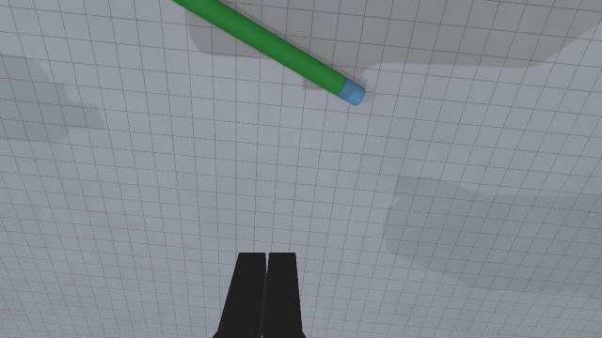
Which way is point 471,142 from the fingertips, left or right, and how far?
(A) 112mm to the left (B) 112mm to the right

(B) 112mm to the right

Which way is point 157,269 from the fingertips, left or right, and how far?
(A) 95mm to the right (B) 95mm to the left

(B) 95mm to the left

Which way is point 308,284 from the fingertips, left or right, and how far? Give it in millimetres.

19mm to the right

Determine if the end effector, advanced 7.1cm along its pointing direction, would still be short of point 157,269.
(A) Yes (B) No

(A) Yes

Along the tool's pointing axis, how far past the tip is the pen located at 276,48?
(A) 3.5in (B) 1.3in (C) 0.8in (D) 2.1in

(A) 3.5in

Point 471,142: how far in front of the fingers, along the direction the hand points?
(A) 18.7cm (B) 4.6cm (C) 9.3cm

(C) 9.3cm

